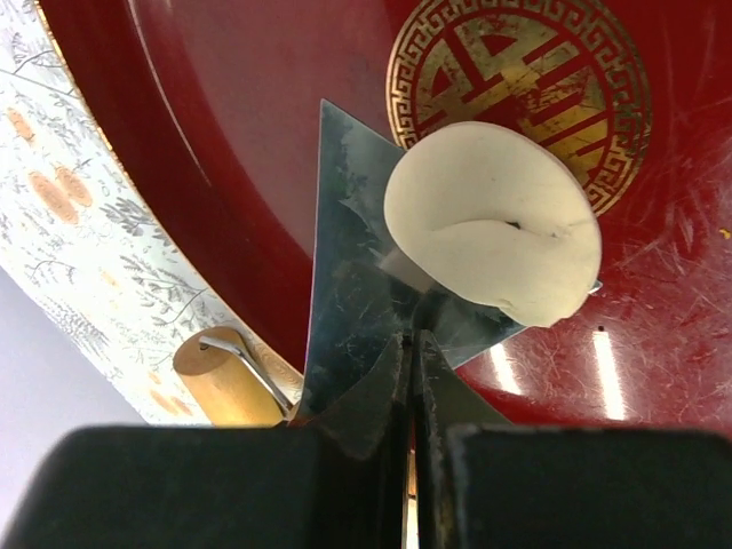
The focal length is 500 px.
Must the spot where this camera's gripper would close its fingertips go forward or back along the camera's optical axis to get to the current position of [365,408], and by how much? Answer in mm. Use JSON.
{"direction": "back", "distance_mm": 61}

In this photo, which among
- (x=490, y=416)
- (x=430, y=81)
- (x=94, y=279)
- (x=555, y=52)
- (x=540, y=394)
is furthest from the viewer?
(x=94, y=279)

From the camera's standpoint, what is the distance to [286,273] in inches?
9.04

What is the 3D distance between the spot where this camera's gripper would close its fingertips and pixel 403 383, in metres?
0.048

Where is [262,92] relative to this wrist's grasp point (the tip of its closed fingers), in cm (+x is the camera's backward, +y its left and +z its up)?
(-1.9, 4.8, 8.0)

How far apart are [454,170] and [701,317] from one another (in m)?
0.080

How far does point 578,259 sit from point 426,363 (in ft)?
0.144

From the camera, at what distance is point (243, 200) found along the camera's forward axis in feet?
0.702

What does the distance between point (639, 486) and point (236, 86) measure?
0.569ft

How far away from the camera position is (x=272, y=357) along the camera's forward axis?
29.6 centimetres

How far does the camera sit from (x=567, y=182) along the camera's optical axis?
0.353 feet

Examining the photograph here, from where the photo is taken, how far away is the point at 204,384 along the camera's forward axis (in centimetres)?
29.0

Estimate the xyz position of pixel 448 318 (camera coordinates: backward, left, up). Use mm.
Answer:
(-146, -25, -13)

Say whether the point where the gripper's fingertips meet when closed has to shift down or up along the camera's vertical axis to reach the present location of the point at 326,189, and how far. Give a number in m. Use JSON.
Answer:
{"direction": "up", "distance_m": 0.045}

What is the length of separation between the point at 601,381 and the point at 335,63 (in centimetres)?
13.3

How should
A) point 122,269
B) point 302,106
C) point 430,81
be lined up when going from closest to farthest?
point 430,81
point 302,106
point 122,269

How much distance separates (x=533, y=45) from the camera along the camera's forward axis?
0.360ft

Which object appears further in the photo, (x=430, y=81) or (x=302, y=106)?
(x=302, y=106)

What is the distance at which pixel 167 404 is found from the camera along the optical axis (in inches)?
20.44

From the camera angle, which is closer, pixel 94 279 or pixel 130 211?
pixel 130 211

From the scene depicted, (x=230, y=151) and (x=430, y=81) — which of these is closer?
(x=430, y=81)

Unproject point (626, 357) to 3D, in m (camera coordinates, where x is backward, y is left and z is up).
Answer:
(-0.149, -0.083, -0.026)

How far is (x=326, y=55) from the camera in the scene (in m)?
0.144

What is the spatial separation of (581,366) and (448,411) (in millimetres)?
98

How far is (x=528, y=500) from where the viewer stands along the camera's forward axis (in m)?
0.030

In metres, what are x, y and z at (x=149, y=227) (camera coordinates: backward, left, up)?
(-0.287, 0.119, 0.026)

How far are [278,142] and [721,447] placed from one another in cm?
16.8
